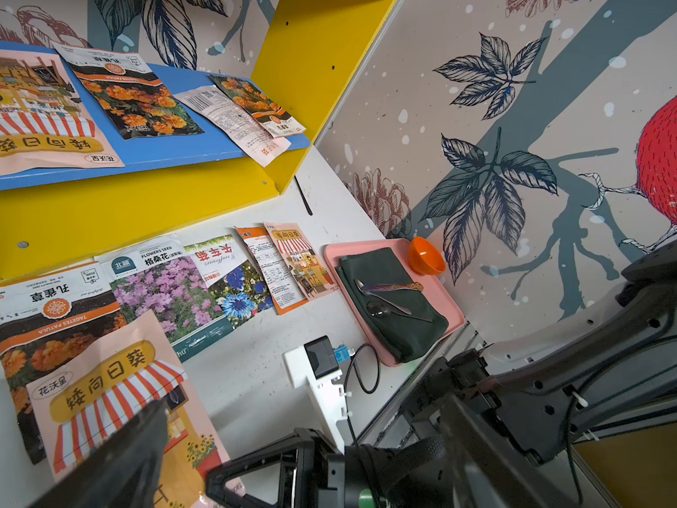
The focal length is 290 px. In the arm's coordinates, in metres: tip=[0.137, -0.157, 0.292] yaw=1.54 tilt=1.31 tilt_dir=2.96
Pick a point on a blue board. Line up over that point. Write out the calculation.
Blue board: at (144, 154)
Spot straight below the gripper: (171, 497)
Offset right in the image: about -0.133 m
Offset up in the image: about 0.273 m
Image right, in the arm's axes = (cos(yaw), sin(yaw)) = (cos(1.54), sin(1.54)) = (0.031, 1.000)
Image up, in the arm's axes = (-sin(yaw), cos(yaw)) = (-1.000, 0.031)
Move = offset right * image right + offset up * image up = -0.133 * (0.031, 1.000) + 0.273 * (-1.000, 0.031) = (-0.277, -0.125) m
Target = tip + move = (0.137, -0.157) + (-0.277, -0.125) = (-0.140, -0.282) m
Length of the move = sqrt((-0.277)^2 + (-0.125)^2) = 0.304 m
Lined up before the move (within 0.02 m)? 0.304 >= 0.02, so no
